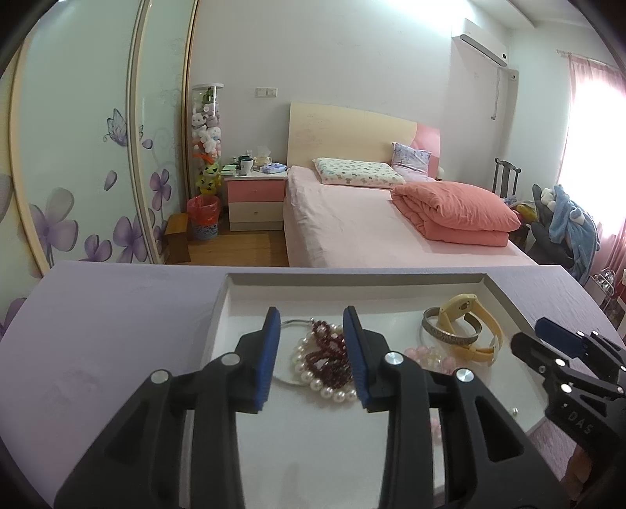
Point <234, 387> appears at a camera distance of 6.5 centimeters.
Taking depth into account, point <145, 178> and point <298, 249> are 100.0 centimeters apart.
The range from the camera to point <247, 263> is 150.9 centimeters.
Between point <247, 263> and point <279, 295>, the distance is 133.5 centimeters.
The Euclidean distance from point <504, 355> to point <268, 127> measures 205.2 centimeters.
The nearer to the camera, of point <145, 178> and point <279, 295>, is point <279, 295>.
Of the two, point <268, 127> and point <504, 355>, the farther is point <268, 127>.
